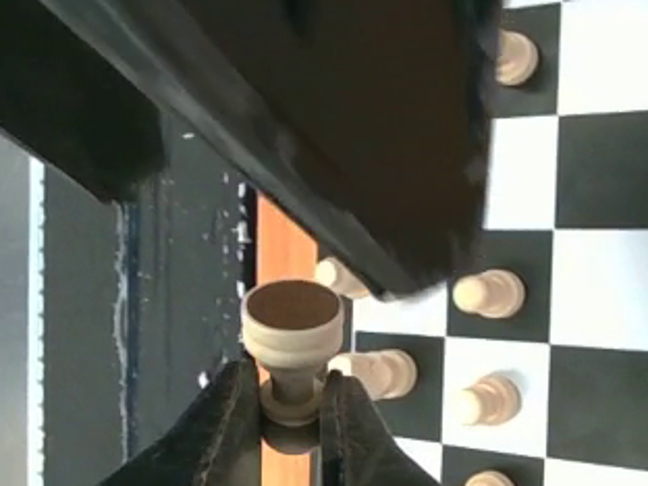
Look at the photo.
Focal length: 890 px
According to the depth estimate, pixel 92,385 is 40.6 centimetres from the camera.
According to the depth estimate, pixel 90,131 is 13.6 centimetres from the camera.
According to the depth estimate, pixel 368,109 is 7.8 centimetres from the camera.
